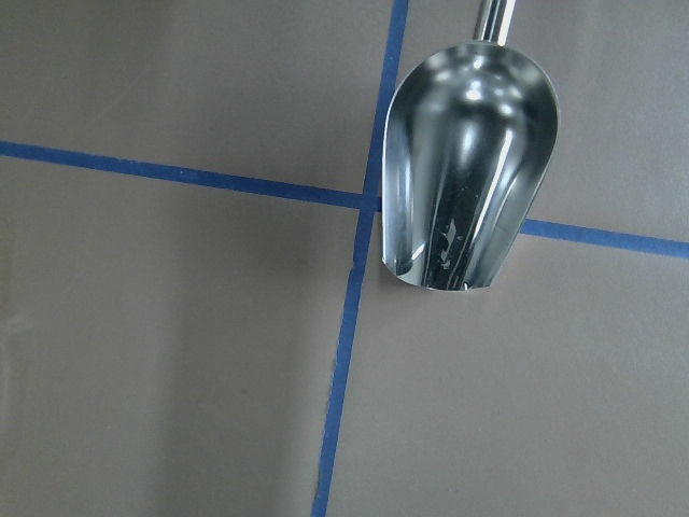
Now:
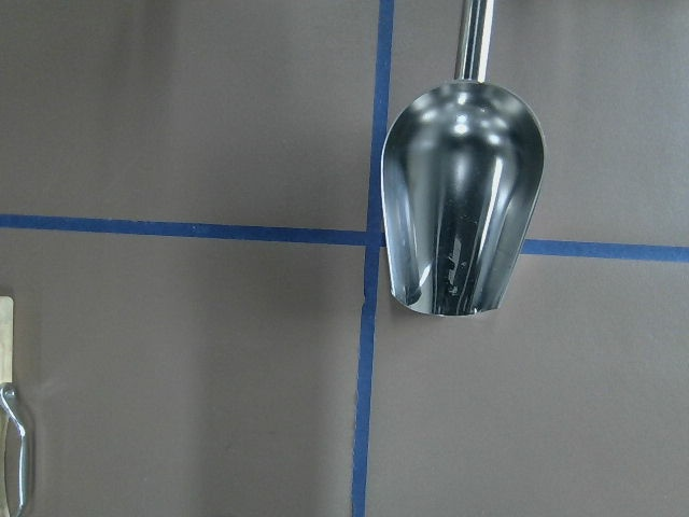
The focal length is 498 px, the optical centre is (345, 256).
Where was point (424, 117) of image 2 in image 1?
[437, 78]
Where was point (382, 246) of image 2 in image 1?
[377, 211]
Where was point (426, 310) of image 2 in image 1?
[416, 282]
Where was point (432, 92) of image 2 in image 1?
[448, 50]
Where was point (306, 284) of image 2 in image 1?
[294, 244]
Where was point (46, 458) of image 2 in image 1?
[9, 396]
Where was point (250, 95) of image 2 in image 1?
[253, 36]
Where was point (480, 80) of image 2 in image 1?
[500, 43]
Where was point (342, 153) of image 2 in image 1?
[345, 109]
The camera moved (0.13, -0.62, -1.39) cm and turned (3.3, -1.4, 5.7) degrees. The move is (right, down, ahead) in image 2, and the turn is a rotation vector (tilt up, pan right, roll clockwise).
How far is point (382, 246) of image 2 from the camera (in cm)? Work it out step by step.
In image 1: (377, 211)
Lens distortion: small
Corrected for the turn = (377, 211) rotated by (-3.3, 1.4, -5.7) degrees = (386, 236)
Disparity in y = 236 − 246 = -10 px
Pixels from centre = 236 − 256 = -20 px
Depth = (focal length × move down − pixels from centre × move ahead) / disparity = (498 × (-0.62) − (-20) × (-1.39)) / (-10) = (-308.76 − 27.8) / (-10) = -336.56 / (-10) = 33.7 cm
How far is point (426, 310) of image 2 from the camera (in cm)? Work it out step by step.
In image 1: (416, 282)
Lens distortion: small
Corrected for the turn = (416, 282) rotated by (-3.3, 1.4, -5.7) degrees = (432, 303)
Disparity in y = 303 − 310 = -7 px, too small to triangulate
Estimated depth ≈ 32.5 cm
